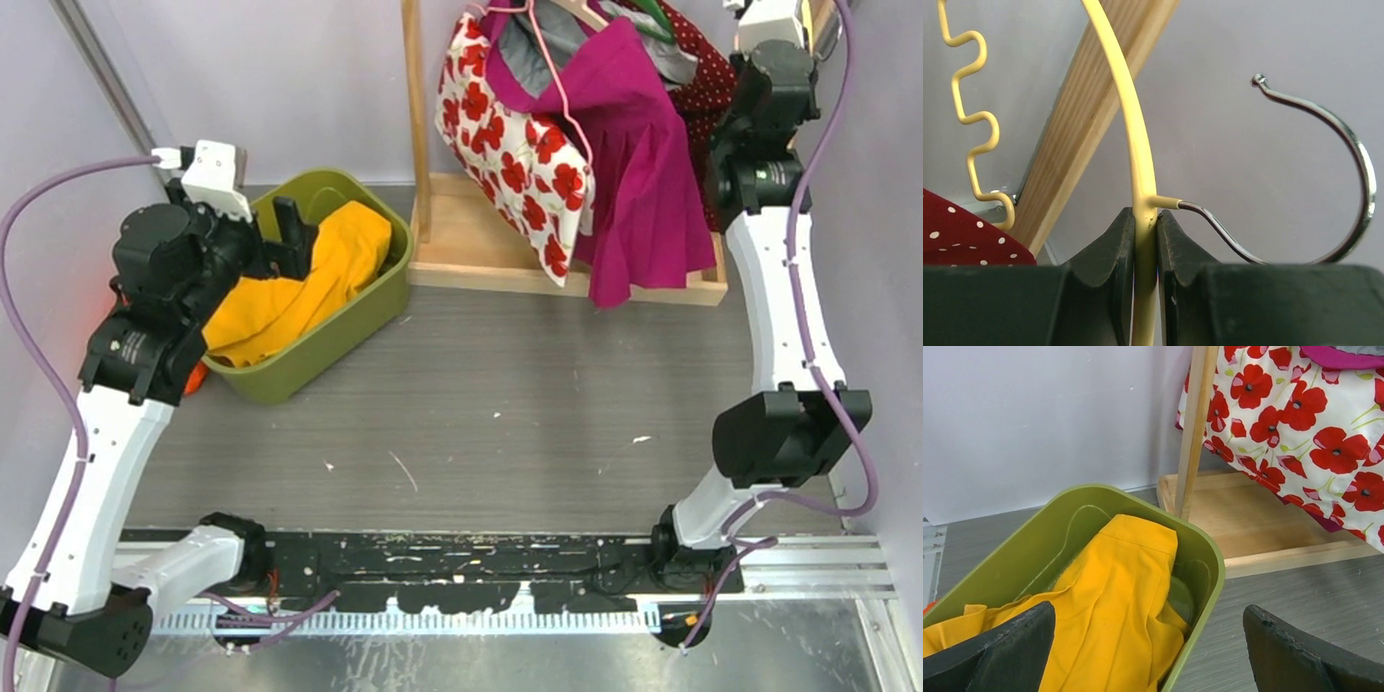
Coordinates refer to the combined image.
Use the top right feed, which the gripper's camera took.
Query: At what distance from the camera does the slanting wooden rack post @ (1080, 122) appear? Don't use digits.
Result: twenty-two centimetres
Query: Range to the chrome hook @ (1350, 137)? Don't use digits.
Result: twenty-four centimetres
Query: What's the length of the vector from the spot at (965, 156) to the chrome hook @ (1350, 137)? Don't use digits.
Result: fifty-one centimetres
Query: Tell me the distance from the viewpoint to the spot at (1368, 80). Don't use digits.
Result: twenty-three centimetres
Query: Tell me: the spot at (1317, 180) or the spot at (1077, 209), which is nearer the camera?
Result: the spot at (1317, 180)
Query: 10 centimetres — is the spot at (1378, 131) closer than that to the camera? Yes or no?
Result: no
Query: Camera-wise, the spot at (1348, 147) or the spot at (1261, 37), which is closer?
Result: the spot at (1348, 147)
